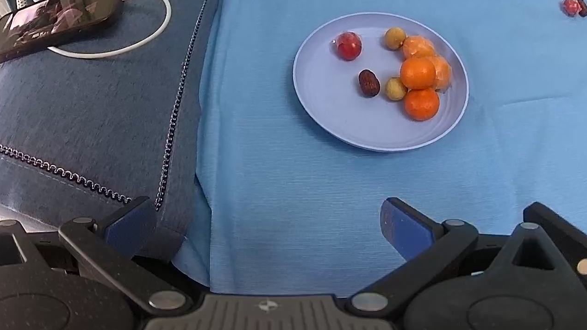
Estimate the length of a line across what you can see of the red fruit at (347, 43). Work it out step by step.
Actual span ≈ 3.4 cm
Edge pixels: (344, 32), (353, 59)
Apparent span = √((353 − 344)² + (59 − 32)²) = 28 px
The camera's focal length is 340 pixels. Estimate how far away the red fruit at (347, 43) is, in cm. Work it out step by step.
Distance = focal length × actual span / apparent span = 340 × 3.4 / 28 = 41.3 cm
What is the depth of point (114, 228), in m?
0.101
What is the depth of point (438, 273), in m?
0.067
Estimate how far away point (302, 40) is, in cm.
43.8
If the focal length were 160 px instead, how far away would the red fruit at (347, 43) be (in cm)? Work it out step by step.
Distance = focal length × actual span / apparent span = 160 × 3.4 / 28 = 19.4 cm
